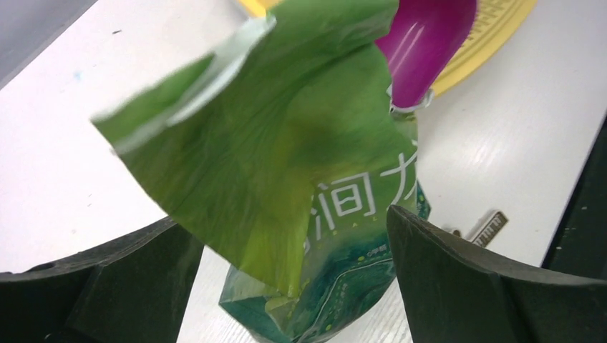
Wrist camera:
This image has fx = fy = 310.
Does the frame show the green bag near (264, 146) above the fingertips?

Yes.

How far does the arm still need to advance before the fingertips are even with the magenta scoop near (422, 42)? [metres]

0.097 m.

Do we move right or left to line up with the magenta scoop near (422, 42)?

Right.

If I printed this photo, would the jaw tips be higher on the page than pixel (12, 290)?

Yes.

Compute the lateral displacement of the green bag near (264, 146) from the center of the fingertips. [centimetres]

Left by 1.1 cm.

